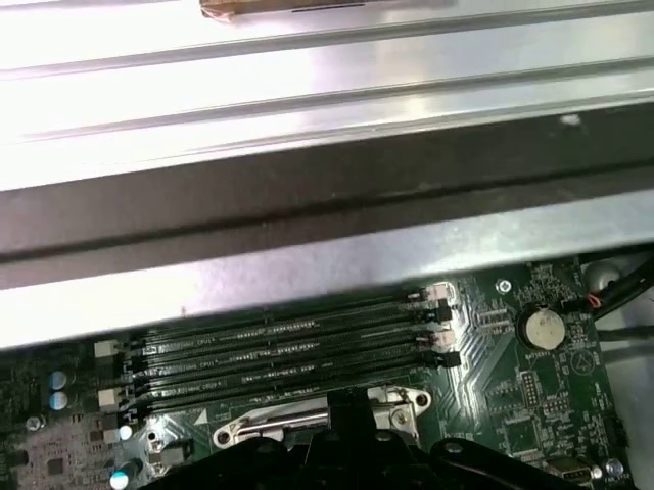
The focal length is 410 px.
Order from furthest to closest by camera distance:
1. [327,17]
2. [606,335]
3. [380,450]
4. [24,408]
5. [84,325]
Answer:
[327,17] > [606,335] > [24,408] > [380,450] > [84,325]

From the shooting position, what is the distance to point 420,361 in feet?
0.636

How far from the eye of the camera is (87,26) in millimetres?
228

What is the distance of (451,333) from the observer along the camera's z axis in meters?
0.181

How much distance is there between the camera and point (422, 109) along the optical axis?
23.6 cm

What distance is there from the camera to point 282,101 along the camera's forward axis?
23.1cm

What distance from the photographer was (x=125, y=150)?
8.73 inches

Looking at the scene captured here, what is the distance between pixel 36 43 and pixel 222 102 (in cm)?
10.9

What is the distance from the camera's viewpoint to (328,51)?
23.6cm

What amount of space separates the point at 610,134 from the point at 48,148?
25.5 centimetres

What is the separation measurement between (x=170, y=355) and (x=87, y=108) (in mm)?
146

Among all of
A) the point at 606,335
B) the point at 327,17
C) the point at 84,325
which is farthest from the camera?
the point at 327,17

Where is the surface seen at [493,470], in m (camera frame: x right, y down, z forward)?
(0.041, 0.054, 0.098)

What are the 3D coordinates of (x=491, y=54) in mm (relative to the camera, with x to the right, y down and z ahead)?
(100, -118, 243)

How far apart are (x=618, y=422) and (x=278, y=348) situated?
168mm

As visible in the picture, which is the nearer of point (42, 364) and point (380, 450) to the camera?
point (380, 450)

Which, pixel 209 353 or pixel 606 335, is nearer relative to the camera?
pixel 209 353

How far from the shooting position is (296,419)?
184 mm

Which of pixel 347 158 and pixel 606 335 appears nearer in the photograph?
pixel 347 158

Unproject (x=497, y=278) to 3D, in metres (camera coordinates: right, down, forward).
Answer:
(0.087, 0.015, 0.205)

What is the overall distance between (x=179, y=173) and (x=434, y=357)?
167 mm

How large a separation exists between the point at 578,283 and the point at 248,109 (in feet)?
0.655

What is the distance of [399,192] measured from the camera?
0.164 feet
